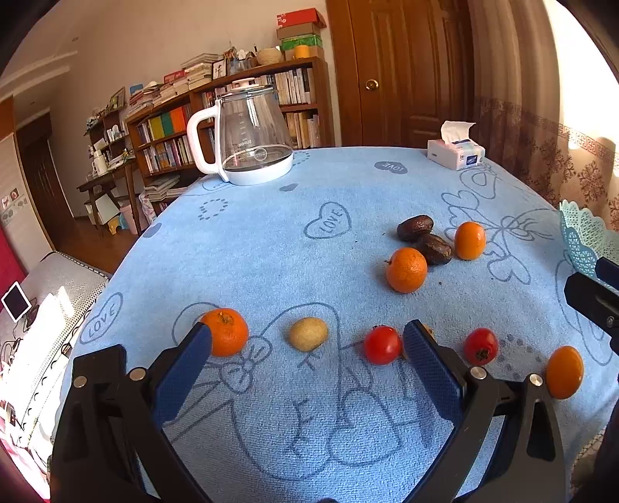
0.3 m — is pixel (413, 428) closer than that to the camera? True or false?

true

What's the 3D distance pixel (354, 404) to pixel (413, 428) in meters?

0.04 m

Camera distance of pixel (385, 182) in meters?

0.38 m

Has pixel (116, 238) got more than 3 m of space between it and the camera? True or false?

false

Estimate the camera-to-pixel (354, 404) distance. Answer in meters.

0.13 m

